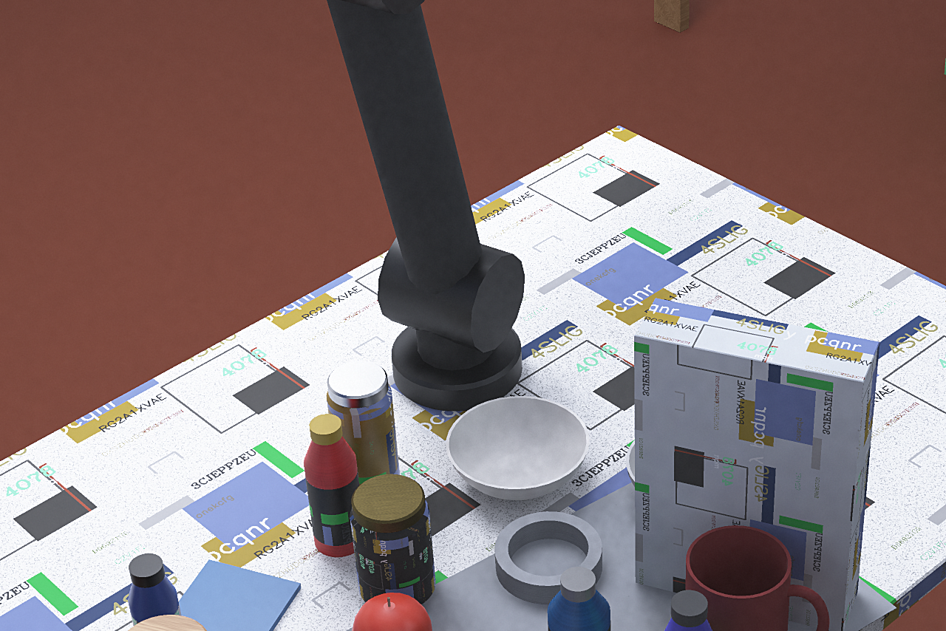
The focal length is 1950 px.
[request] how long is the jar at 392,538 actually, not in the image
Use a full sentence.
[reply] The real-world length of the jar at 392,538 comes to approximately 0.11 meters.
[request] Would you mind estimating how wide the bottle at 330,485 is? Use a full sentence.
[reply] The true width of the bottle at 330,485 is 0.05 meters.
[request] Would you mind estimating how wide the jar at 392,538 is? Use a full sentence.
[reply] The real-world width of the jar at 392,538 is close to 0.07 meters.
